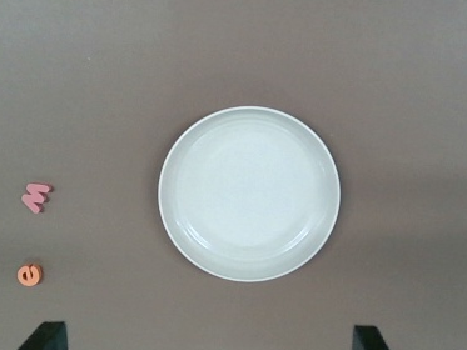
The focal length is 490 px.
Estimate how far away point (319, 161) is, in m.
0.534
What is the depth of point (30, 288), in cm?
57.7
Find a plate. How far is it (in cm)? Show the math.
Location: (249, 183)
Edge pixels: (159, 193), (339, 193)
Apparent size = 339 - 159 = 180 px
Actual size ~ 19.8 cm
Depth = focal length * actual size / apparent size = 490 * 19.8 / 180 = 53.9 cm
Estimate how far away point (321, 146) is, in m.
0.524
